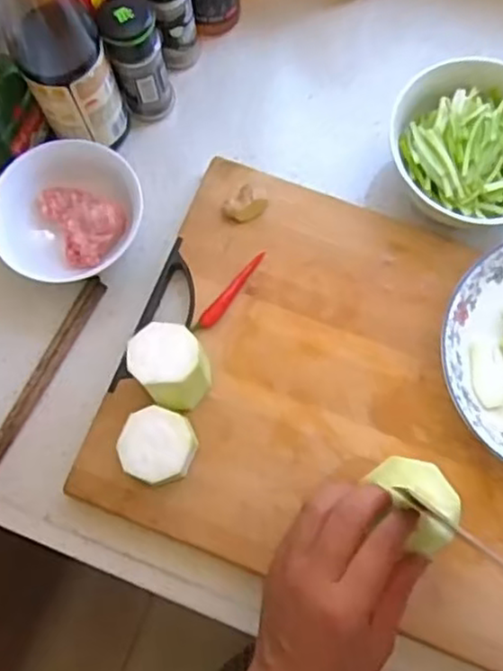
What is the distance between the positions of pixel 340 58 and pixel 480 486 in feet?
1.213

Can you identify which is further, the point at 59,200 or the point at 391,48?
the point at 391,48

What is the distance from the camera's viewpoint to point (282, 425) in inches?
19.18

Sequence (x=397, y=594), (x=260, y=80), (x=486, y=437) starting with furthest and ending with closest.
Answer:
(x=260, y=80), (x=486, y=437), (x=397, y=594)

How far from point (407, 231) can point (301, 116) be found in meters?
0.140

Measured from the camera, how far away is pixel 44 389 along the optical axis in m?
0.512

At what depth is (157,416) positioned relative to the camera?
43.3 centimetres

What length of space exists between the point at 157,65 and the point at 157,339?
0.710 feet

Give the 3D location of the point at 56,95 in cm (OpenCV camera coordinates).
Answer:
(-13.6, -16.7, 47.0)

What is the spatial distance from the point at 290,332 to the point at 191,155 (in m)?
0.180

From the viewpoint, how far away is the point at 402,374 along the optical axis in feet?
1.612

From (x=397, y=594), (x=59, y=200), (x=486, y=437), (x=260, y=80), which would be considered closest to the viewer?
(x=397, y=594)

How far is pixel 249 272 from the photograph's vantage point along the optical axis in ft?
1.667

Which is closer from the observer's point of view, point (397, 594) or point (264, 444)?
point (397, 594)

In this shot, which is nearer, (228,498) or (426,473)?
(426,473)

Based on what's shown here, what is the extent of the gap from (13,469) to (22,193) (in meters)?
0.200

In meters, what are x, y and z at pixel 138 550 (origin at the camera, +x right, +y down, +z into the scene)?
(-0.079, 0.150, 0.486)

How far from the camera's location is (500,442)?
460 mm

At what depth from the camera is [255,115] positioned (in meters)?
0.575

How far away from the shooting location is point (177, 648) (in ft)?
4.012

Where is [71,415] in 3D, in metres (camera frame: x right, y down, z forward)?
(-0.135, 0.059, 0.516)

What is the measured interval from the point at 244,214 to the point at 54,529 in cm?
26.5

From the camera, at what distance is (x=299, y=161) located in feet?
1.838
